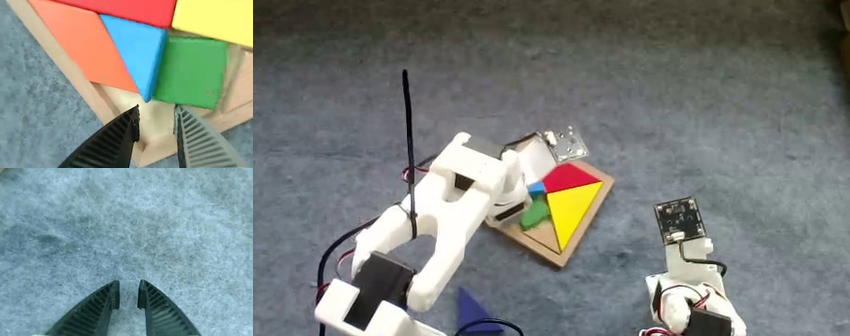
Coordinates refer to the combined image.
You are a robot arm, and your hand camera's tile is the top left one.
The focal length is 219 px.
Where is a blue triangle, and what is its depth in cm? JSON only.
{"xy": [138, 46], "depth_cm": 10.7}
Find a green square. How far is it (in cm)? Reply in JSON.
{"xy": [190, 71], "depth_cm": 10.9}
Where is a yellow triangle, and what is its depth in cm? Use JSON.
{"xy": [239, 7], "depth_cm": 9.8}
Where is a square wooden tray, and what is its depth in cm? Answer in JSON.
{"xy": [156, 150], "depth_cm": 13.0}
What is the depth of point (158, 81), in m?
0.113
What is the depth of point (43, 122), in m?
0.142
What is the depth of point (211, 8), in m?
0.099
